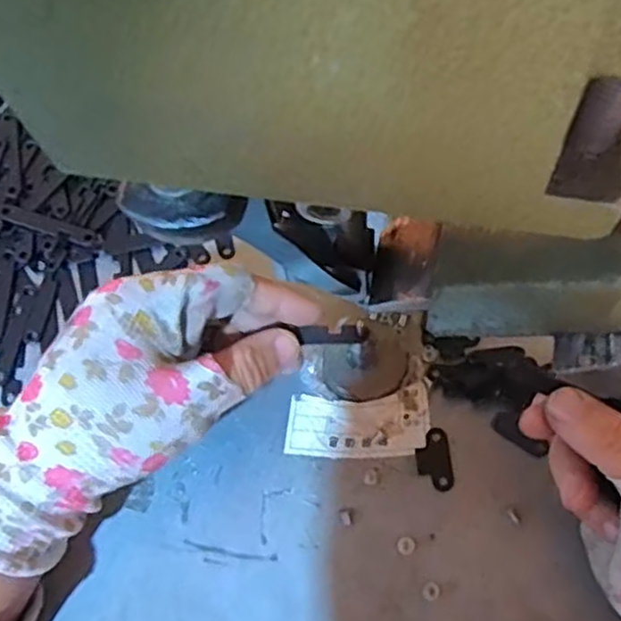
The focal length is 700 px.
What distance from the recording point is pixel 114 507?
0.334 metres

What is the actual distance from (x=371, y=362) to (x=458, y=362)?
44 millimetres

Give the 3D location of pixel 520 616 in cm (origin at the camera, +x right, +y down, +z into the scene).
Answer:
(9.4, 13.5, 29.8)

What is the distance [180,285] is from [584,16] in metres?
0.230

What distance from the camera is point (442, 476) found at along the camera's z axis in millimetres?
323

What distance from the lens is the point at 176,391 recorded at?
0.896 feet

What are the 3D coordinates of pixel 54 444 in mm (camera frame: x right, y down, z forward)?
(-89, 48, 267)

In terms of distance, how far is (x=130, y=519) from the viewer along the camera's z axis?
333 millimetres

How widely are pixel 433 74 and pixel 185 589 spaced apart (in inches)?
11.40

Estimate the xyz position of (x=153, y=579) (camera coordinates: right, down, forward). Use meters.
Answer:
(-0.067, 0.120, 0.324)

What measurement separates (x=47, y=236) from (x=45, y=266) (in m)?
0.015

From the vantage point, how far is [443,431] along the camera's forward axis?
1.087ft

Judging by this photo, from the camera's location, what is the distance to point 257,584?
12.46 inches

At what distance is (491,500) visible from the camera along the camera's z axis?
12.51 inches

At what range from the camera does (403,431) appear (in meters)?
0.333

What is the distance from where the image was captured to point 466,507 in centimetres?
31.8

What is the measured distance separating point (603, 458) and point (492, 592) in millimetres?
103

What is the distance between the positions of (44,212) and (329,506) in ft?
0.693
